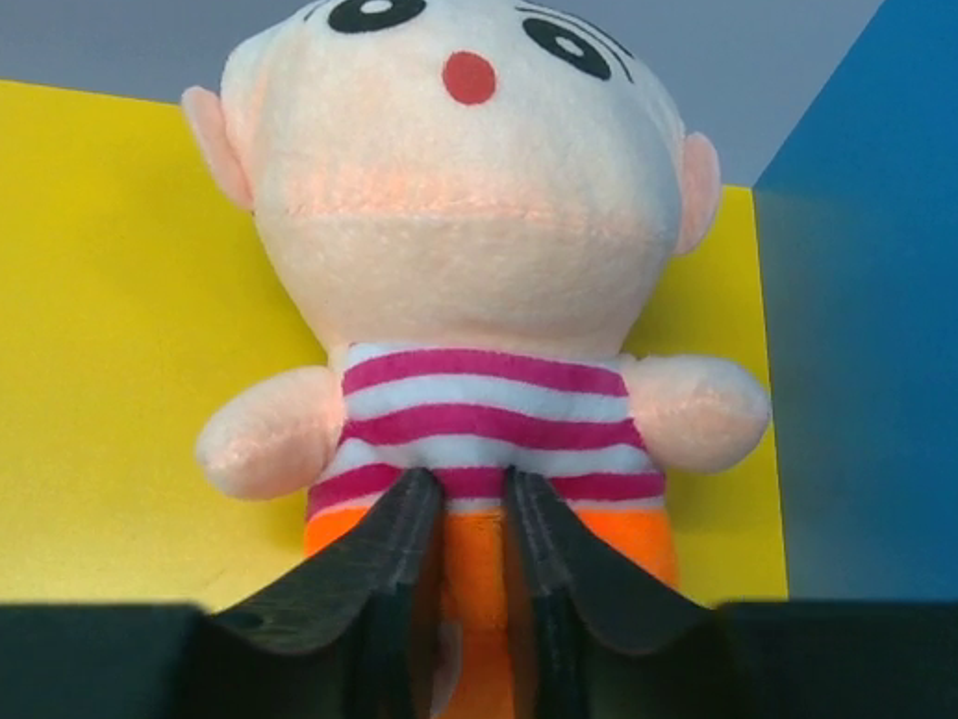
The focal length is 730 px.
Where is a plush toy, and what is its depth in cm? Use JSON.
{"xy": [471, 184], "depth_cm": 13.0}
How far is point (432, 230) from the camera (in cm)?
13.2
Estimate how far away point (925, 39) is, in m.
0.164
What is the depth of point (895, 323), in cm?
16.3
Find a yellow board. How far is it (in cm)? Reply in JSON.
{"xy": [80, 295], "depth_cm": 21.1}
